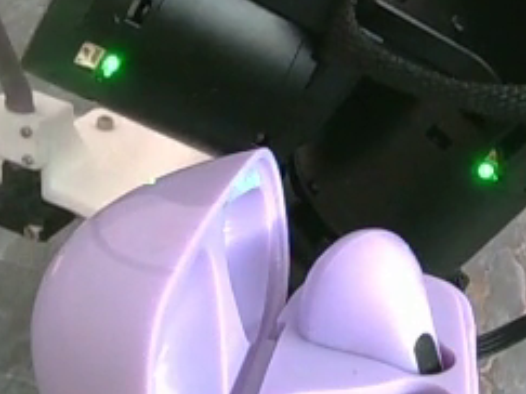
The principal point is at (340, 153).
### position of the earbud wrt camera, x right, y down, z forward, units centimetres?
(0.2, 1.4, 8.0)

